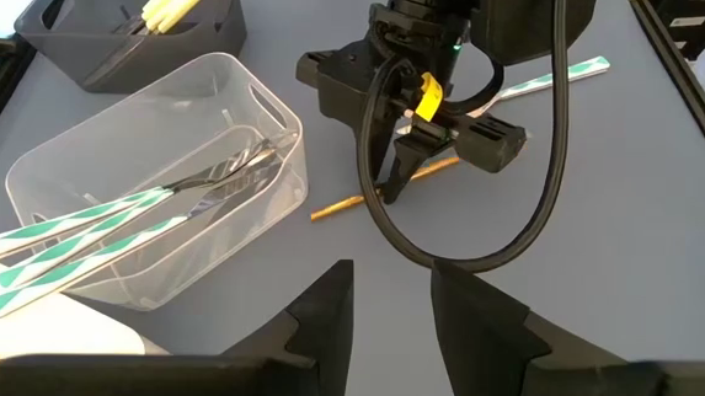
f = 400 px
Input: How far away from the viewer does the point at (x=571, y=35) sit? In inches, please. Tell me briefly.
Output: About 7.7 in.
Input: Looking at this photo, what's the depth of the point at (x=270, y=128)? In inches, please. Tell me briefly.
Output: Looks like 14.6 in.
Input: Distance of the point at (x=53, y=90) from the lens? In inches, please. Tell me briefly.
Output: The depth is 17.9 in.
